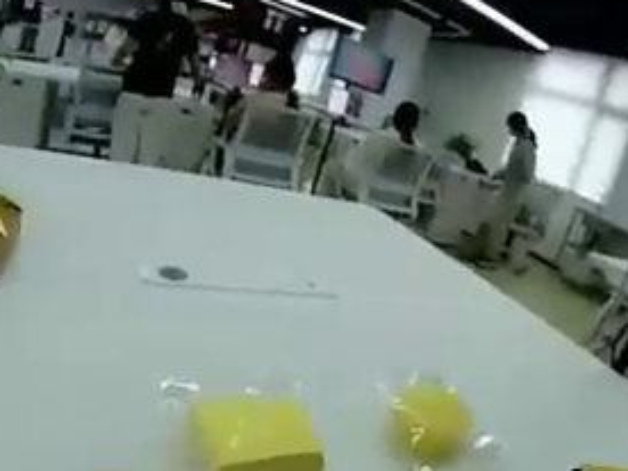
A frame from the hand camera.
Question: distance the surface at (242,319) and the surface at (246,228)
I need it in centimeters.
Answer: About 35.6 cm apart.

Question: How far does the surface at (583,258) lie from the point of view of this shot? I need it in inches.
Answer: I'd say 176.3 in.

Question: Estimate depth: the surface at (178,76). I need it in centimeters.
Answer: The depth is 289.4 cm.

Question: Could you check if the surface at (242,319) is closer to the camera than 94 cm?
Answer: yes

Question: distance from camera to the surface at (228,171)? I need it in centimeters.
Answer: Close to 297.2 cm.

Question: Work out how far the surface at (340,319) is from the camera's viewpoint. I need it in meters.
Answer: About 0.652 m from the camera.

